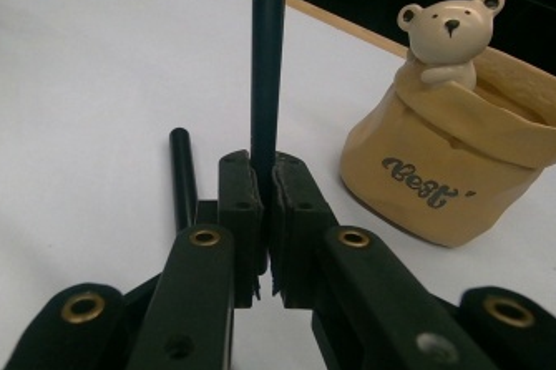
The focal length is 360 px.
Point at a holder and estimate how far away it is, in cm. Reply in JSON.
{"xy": [460, 170], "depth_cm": 15.1}
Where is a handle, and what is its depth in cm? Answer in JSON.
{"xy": [266, 75], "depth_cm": 7.5}
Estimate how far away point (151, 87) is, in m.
0.241
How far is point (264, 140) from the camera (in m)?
0.080
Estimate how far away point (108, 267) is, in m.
0.145
